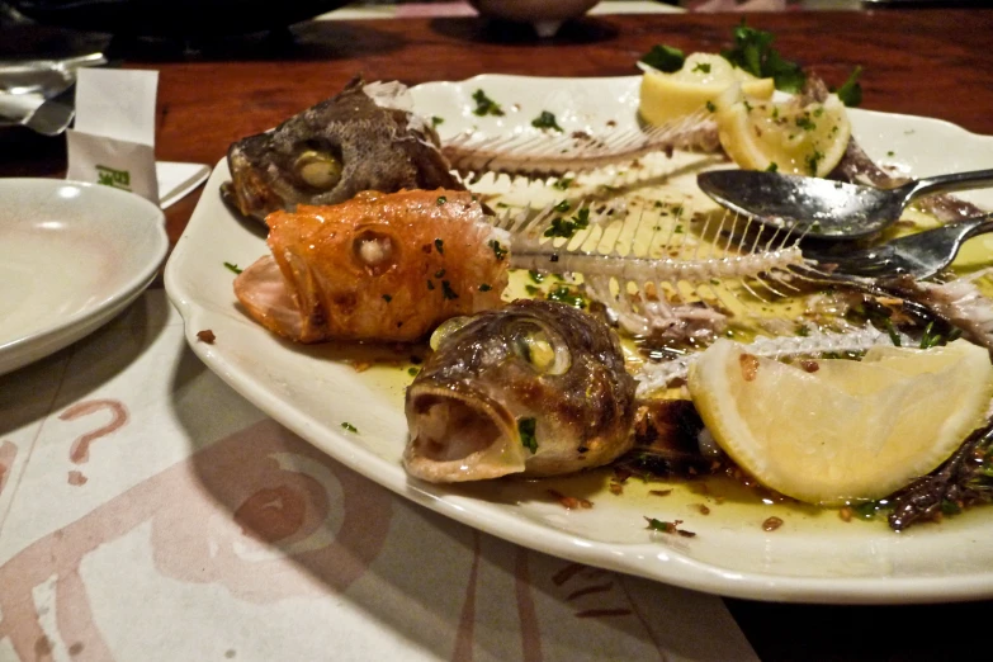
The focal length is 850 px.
**Question:** Check the length of the lemon slice at pixel (694, 88). Use m.
**Answer:** Estimated 0.066 meters.

**Question:** From end to end, how long is the grilled fish head at pixel (337, 154)? Use m.
**Answer:** I make the grilled fish head at pixel (337, 154) about 0.079 meters.

**Question:** Judging by the image, how wide do you think the lemon wedge at pixel (783, 133) is? Use m.
**Answer:** 0.033 meters

